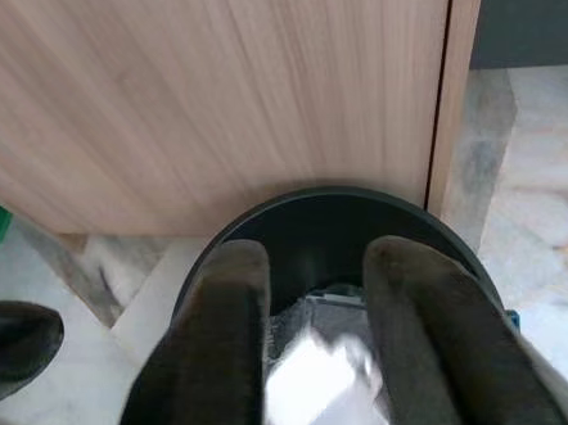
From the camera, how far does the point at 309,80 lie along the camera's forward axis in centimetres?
41.1

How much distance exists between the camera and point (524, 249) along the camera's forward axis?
723 mm

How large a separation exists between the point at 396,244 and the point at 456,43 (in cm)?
31.2

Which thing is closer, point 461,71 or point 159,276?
point 461,71

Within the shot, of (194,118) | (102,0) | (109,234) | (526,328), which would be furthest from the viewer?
(109,234)

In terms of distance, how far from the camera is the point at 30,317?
0.101 metres

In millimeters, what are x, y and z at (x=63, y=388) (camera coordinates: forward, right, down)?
(761, -333, 266)

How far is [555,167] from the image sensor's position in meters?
0.757

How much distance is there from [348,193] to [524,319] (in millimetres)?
335

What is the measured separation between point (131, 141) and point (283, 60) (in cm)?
20.4

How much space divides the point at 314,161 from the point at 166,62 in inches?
7.60

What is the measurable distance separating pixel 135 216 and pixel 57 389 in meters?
0.291

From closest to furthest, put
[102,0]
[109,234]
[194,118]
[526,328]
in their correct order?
1. [102,0]
2. [194,118]
3. [526,328]
4. [109,234]

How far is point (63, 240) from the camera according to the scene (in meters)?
0.862

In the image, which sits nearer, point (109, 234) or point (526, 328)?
point (526, 328)

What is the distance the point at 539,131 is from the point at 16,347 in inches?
32.14

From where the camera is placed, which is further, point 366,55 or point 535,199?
point 535,199

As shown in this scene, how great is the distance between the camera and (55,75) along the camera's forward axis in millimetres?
417

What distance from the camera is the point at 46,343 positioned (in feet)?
0.343

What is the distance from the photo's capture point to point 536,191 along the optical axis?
29.51 inches

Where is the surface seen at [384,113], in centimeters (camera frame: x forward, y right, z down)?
(44.8, 8.4, -8.3)

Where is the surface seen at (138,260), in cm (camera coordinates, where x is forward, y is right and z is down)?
(82.3, -23.4, 7.6)

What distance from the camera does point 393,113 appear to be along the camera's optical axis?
447mm
